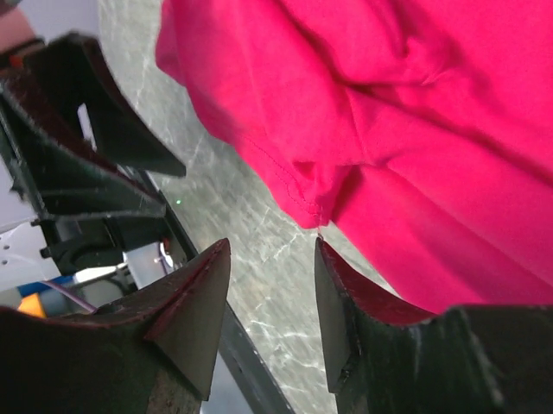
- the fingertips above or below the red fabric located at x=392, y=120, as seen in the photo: Below.
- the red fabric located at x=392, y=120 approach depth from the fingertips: 3.2 cm.
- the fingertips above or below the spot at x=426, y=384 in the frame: Above.
